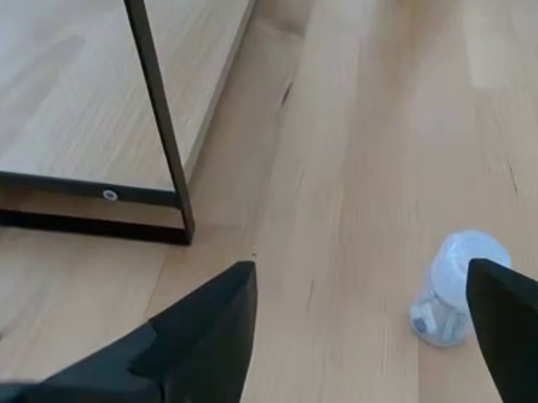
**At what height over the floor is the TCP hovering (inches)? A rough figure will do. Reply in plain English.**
The drop is 5 inches.

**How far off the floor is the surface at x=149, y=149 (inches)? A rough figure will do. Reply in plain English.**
Its height is 2 inches.

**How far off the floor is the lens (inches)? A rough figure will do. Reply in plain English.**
It's 9 inches up.

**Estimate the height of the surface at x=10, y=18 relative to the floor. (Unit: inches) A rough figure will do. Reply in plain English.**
Its height is 2 inches.

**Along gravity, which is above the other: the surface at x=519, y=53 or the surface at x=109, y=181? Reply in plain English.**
The surface at x=109, y=181 is higher.

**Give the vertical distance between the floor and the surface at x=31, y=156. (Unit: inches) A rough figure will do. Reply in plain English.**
Its height is 2 inches.

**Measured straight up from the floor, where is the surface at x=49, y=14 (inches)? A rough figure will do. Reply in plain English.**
Its height is 2 inches.

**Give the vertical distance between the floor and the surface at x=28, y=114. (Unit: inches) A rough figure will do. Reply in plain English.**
It's 2 inches up.

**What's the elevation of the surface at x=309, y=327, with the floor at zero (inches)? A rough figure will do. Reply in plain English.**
Its height is 0 inches.

